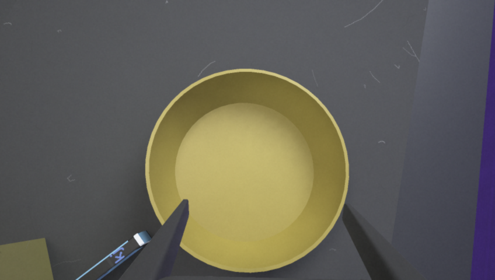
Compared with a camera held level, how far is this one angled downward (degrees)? approx. 75 degrees
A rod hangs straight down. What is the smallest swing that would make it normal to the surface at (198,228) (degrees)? approx. 58 degrees
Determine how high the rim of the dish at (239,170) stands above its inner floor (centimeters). approx. 3 cm
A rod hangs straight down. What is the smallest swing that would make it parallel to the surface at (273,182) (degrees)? approx. 90 degrees
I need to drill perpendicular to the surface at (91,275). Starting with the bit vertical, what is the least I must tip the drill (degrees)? approx. 0 degrees
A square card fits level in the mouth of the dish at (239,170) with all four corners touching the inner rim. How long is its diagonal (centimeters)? approx. 14 cm
